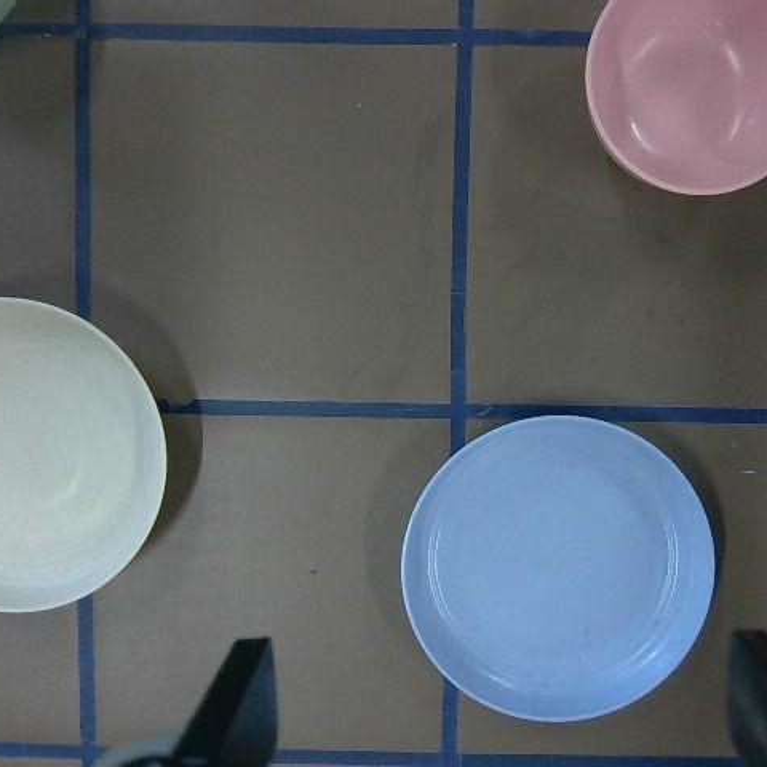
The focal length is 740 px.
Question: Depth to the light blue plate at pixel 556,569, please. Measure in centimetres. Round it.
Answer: Approx. 50 cm

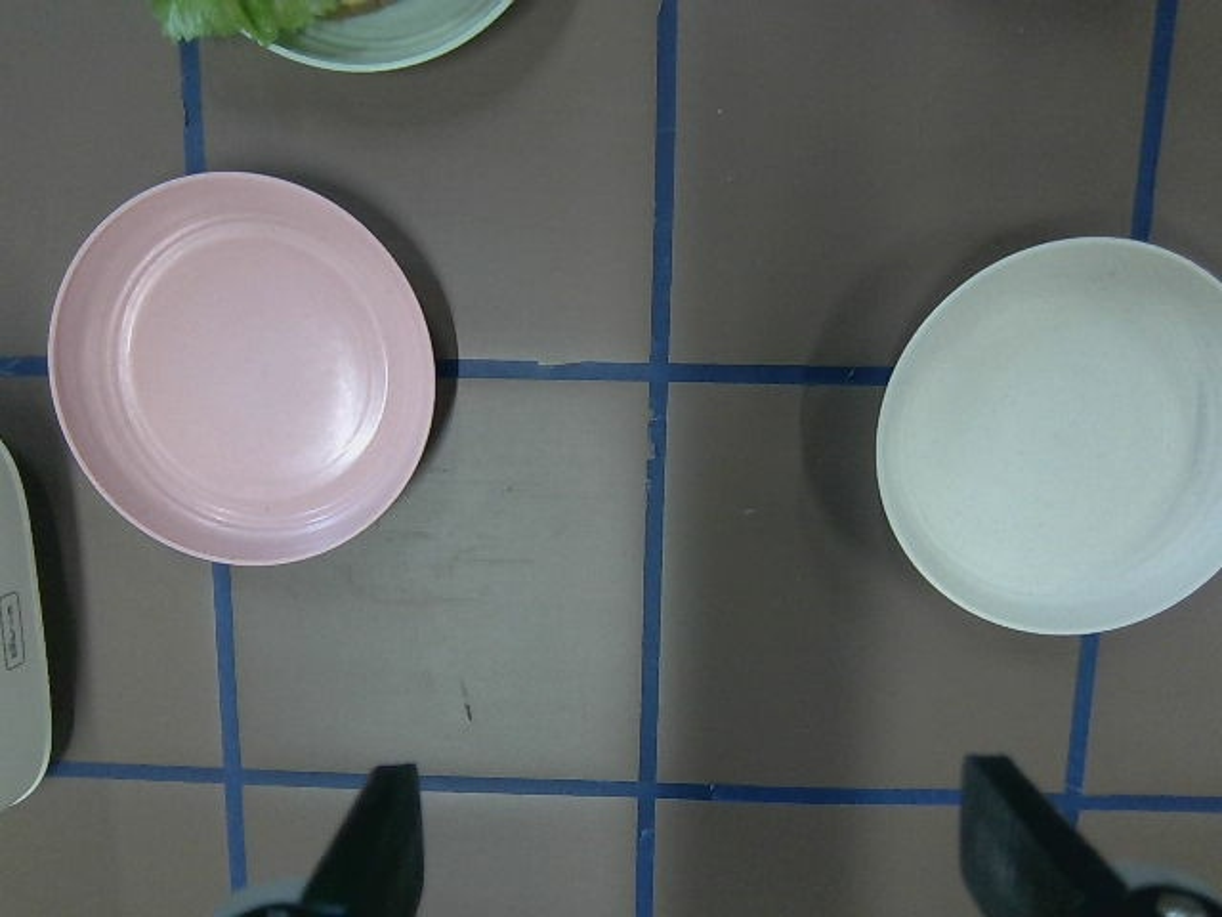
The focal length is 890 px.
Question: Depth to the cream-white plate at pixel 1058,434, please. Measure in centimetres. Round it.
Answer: Approx. 47 cm

